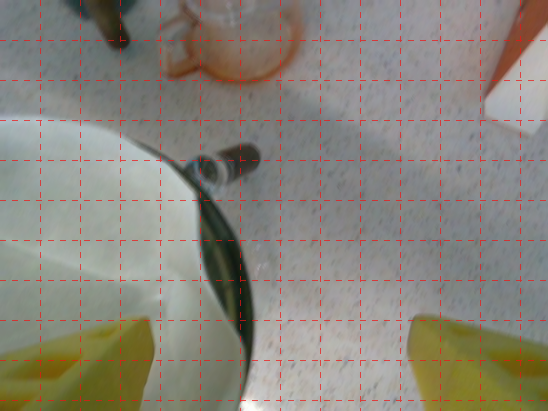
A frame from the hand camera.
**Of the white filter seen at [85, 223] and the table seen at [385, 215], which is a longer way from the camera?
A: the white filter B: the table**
B

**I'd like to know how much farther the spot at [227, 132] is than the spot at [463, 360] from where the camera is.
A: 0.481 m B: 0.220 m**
B

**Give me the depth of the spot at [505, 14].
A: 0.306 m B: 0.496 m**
A

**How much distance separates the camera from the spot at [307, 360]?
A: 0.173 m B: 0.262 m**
B

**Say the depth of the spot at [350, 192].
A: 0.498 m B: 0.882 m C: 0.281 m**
C

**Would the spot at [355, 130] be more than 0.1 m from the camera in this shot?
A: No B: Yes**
B

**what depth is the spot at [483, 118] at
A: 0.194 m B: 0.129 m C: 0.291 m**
C

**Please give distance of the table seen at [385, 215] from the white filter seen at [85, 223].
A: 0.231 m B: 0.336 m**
A

